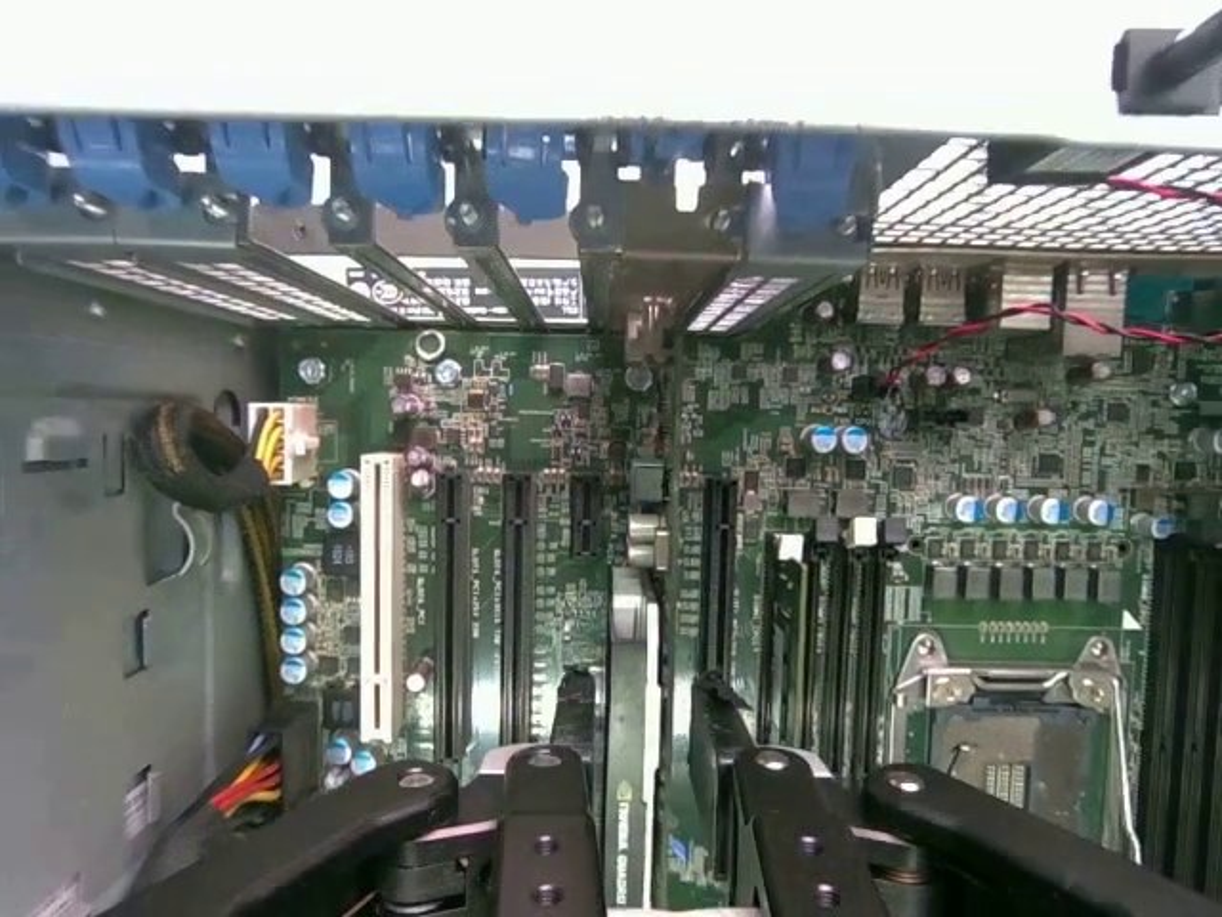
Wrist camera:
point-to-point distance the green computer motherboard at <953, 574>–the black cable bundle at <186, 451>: 215 mm.
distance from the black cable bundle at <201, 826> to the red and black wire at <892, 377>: 217 mm.
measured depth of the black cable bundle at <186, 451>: 171 mm.
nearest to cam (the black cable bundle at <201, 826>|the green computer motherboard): The black cable bundle.
